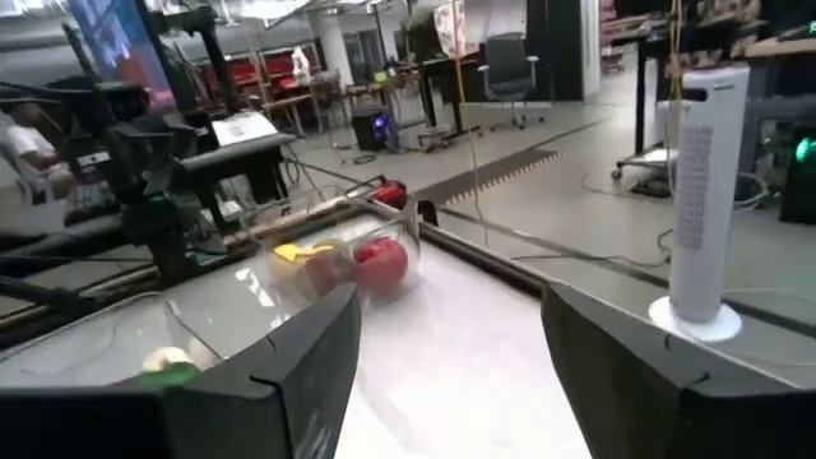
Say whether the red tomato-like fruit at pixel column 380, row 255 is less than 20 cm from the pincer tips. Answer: No
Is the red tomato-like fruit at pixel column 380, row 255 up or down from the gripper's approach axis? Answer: Down
